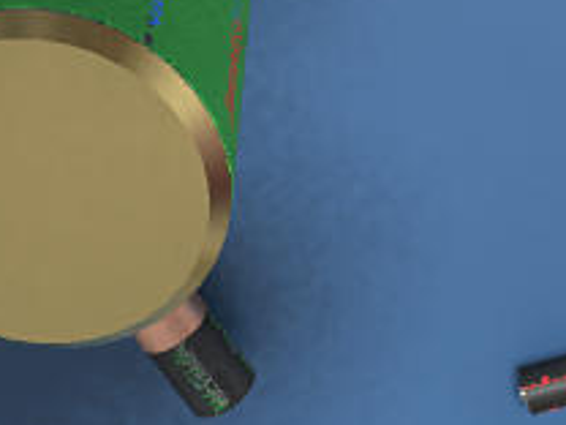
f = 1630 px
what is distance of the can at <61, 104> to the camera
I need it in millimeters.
304
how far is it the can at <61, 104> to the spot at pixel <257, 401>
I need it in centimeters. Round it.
19
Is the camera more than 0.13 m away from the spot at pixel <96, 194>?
Yes.
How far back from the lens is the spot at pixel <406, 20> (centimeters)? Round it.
41
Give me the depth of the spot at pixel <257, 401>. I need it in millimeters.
470
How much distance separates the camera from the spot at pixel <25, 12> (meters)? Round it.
0.30
